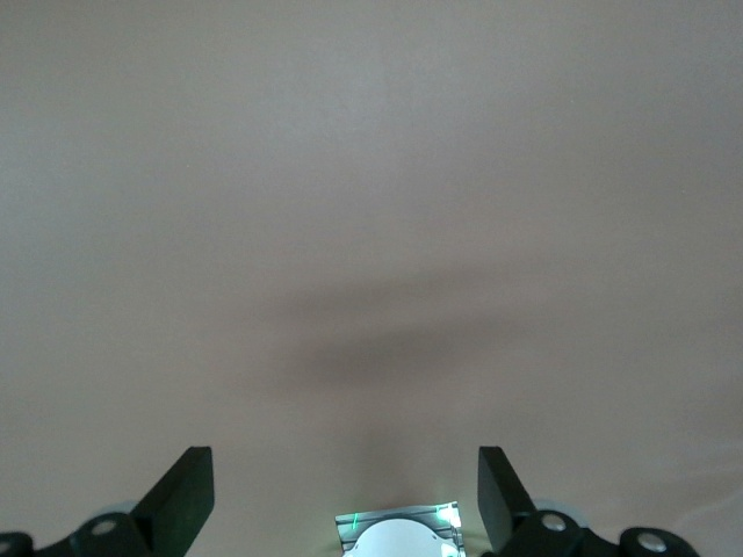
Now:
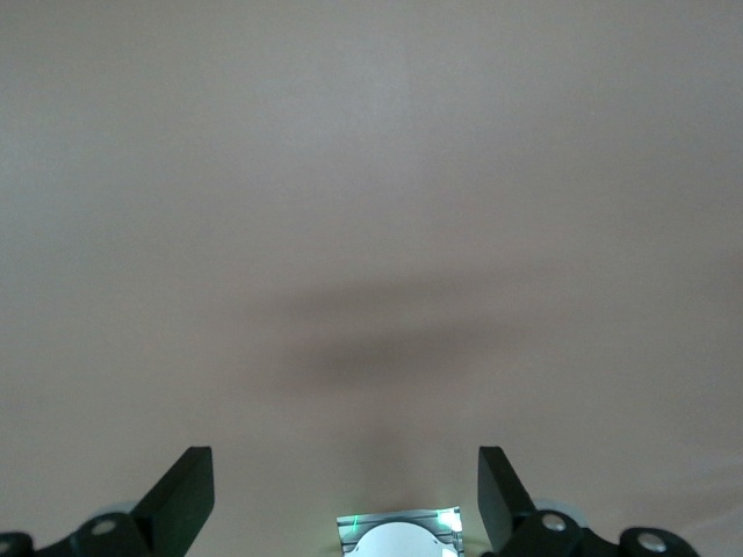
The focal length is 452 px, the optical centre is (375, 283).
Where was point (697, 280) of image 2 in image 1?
[685, 265]
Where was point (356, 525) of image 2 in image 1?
[356, 523]
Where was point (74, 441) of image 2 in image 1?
[72, 450]
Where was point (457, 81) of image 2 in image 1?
[434, 76]
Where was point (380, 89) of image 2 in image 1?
[357, 87]
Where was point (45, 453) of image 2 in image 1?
[44, 463]
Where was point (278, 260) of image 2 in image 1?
[263, 262]
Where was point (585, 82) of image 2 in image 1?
[563, 71]
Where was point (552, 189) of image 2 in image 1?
[534, 180]
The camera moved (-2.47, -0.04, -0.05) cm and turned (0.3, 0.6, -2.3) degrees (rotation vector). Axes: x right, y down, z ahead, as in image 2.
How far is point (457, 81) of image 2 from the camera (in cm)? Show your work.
Match in image 1: (434, 76)
Lens distortion: small
Corrected for the turn = (434, 76) rotated by (-0.3, -0.6, 2.3) degrees = (437, 82)
Disparity in x = 437 - 457 = -20 px
Pixels from centre = 437 - 375 = 62 px
Depth = (focal length × move right - pixels from centre × move ahead) / disparity = (452 × (-2.47) - 62 × (-0.05)) / (-20) = (-1116.44 - (-3.1)) / (-20) = -1113.34 / (-20) = 55.7 cm
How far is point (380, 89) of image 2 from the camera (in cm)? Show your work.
Match in image 1: (357, 87)
Lens distortion: small
Corrected for the turn = (357, 87) rotated by (-0.3, -0.6, 2.3) degrees = (360, 89)
Disparity in x = 360 - 380 = -20 px
Pixels from centre = 360 - 375 = -15 px
Depth = (focal length × move right - pixels from centre × move ahead) / disparity = (452 × (-2.47) - (-15) × (-0.05)) / (-20) = (-1116.44 - 0.75) / (-20) = -1117.19 / (-20) = 55.9 cm
